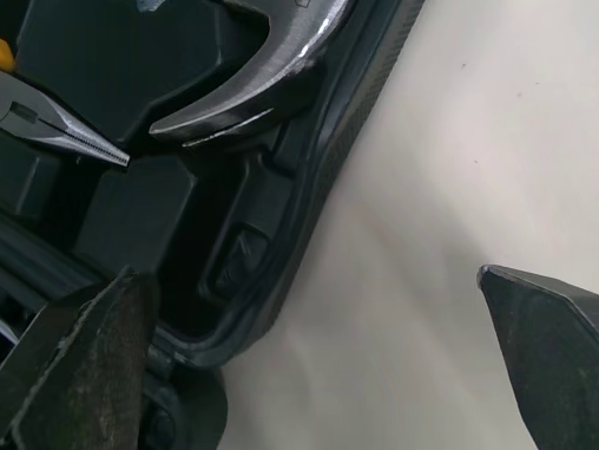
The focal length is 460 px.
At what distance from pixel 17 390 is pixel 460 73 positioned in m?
0.117

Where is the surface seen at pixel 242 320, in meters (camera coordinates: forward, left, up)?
(0.109, 0.014, -0.023)

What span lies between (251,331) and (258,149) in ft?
0.157

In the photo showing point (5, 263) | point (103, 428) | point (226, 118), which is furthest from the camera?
point (5, 263)

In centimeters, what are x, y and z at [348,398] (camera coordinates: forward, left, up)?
(12.7, -1.3, -4.8)

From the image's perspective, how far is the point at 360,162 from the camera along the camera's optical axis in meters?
0.129

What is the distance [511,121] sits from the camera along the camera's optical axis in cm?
11.6

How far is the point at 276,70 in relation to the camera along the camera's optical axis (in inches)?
4.05

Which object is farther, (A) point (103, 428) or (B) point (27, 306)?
(B) point (27, 306)

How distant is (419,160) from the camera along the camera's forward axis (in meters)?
0.123

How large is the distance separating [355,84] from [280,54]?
0.060 feet

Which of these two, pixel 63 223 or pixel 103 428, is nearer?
pixel 103 428

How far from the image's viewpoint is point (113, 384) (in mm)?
71

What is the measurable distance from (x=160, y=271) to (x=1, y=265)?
60 mm

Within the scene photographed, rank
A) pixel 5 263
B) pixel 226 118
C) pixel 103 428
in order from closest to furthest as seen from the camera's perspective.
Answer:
pixel 103 428 < pixel 226 118 < pixel 5 263

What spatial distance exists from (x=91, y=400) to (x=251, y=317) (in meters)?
0.048

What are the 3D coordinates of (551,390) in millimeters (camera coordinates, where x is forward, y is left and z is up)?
(75, -41, -27)

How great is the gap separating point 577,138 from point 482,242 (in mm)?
33

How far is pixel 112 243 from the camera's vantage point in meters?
0.126

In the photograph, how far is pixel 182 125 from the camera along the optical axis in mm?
112

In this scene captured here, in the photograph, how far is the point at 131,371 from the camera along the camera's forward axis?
0.261 ft

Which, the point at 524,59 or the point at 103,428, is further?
the point at 524,59

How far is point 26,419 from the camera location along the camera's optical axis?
0.051 meters
